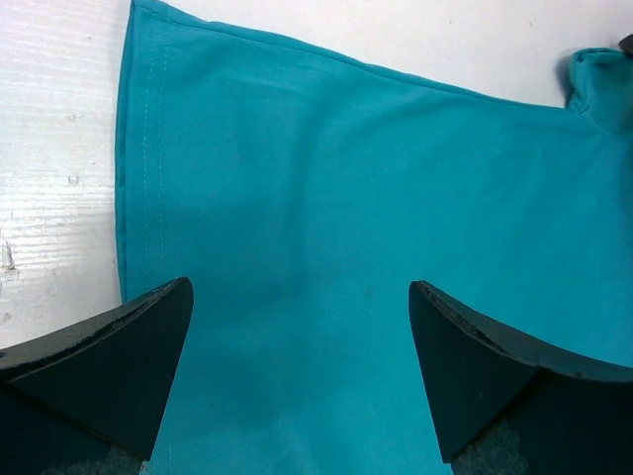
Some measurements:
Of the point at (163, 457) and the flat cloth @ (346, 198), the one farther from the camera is the flat cloth @ (346, 198).
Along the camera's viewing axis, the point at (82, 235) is 18.4 centimetres out.
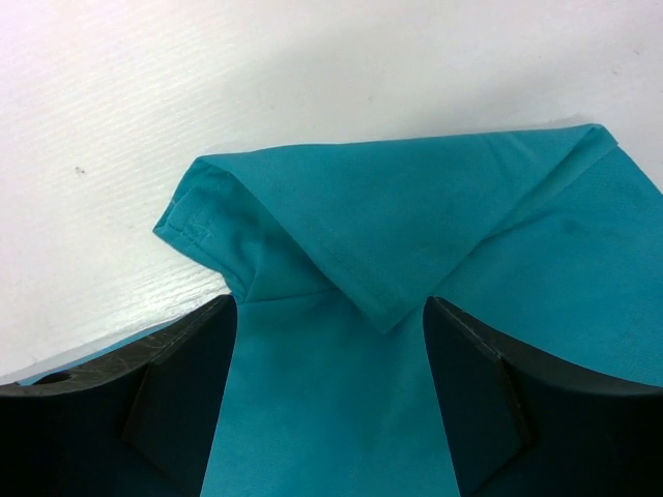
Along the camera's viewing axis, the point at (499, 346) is 9.2 centimetres out.
